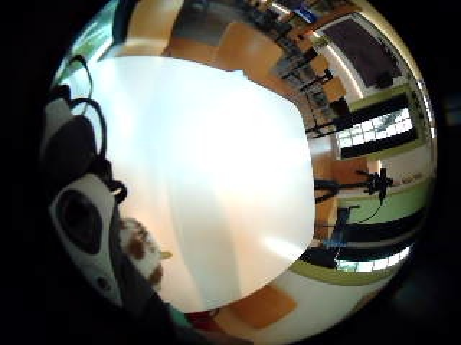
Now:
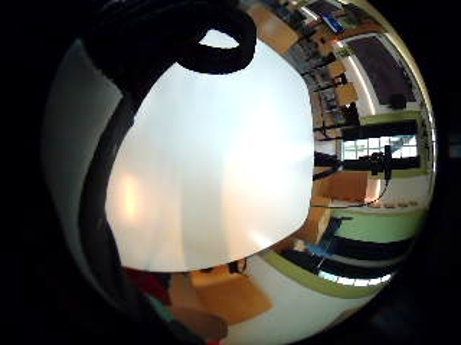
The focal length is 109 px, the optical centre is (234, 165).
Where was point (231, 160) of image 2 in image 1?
[250, 239]
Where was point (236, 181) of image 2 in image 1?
[256, 249]
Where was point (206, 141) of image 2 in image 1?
[230, 237]
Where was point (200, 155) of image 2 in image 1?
[229, 248]
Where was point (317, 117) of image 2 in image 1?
[308, 117]
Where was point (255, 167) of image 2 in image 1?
[268, 233]
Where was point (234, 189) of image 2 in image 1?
[255, 254]
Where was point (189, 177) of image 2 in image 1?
[224, 262]
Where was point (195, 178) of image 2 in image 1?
[228, 261]
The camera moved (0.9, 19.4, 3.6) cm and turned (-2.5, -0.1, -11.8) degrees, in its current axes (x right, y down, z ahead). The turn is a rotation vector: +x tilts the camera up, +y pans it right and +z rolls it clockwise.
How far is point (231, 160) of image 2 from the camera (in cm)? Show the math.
In image 1: (250, 239)
Lens distortion: too large to triangulate
Depth by eye ≈ 21.4 cm
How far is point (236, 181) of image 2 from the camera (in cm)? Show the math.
In image 1: (256, 249)
Lens distortion: too large to triangulate
Depth by eye ≈ 22.1 cm
